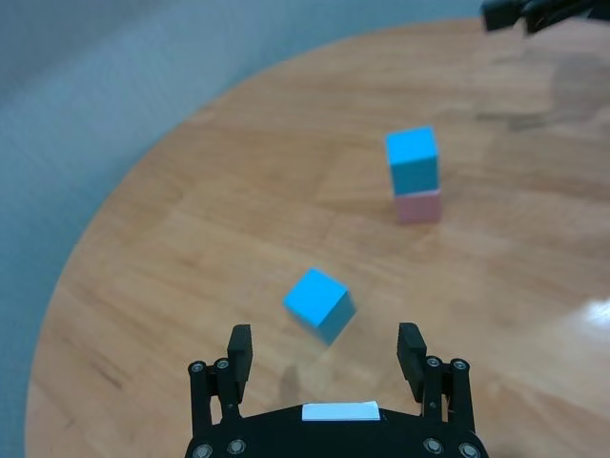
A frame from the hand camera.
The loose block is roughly 42 millimetres across.
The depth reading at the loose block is 223 millimetres.
